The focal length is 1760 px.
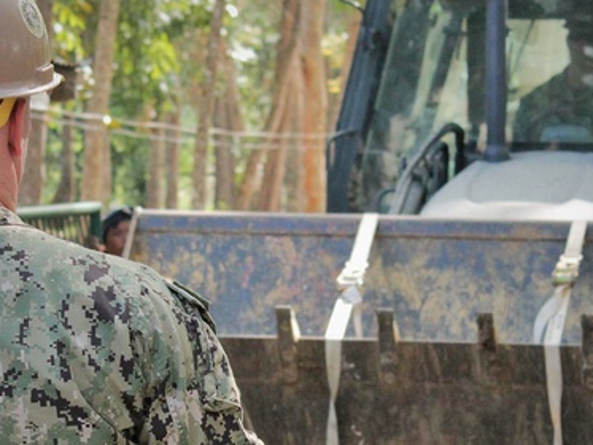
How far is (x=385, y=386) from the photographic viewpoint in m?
5.73

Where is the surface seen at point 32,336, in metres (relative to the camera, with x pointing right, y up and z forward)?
(-0.34, -0.15, 2.26)

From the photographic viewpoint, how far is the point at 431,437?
574 centimetres

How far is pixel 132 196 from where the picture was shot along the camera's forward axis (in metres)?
38.5

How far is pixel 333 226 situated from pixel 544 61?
1.92m

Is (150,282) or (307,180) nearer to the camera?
(150,282)

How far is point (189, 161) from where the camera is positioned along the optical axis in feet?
160

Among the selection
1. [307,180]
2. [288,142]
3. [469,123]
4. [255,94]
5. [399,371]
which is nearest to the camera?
[399,371]

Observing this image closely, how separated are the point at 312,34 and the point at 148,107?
424 inches

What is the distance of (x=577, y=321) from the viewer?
6167 mm

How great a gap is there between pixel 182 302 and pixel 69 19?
547 inches

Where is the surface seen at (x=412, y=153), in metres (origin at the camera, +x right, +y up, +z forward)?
(0.52, 0.31, 7.85)

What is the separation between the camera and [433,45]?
792 centimetres

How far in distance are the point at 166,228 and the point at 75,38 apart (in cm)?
1031

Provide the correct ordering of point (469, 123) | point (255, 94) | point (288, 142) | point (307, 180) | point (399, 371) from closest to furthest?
point (399, 371)
point (469, 123)
point (307, 180)
point (288, 142)
point (255, 94)

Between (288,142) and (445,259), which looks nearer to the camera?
(445,259)

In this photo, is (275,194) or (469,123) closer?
(469,123)

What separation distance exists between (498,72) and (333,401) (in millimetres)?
2211

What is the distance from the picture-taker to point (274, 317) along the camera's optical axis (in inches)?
250

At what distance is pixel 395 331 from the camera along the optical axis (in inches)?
221

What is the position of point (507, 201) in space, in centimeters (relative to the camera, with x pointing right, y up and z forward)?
(83, 8, 694)

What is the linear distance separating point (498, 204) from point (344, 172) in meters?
1.08

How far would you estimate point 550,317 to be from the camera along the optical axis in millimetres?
5918
